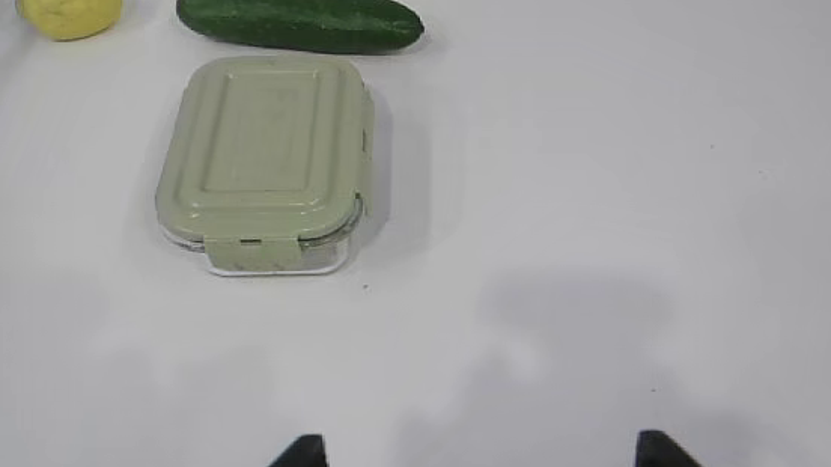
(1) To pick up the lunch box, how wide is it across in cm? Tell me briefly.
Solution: 11.1cm wide.
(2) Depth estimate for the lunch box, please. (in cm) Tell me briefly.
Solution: The depth is 39.4cm.
